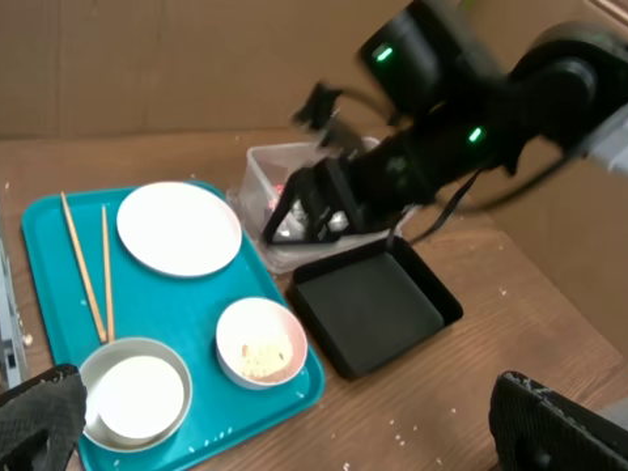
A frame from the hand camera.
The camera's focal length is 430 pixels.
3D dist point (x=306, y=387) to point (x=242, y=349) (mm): 100
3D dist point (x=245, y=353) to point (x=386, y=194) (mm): 319
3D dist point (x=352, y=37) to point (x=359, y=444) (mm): 738
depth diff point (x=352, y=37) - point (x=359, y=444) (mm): 314
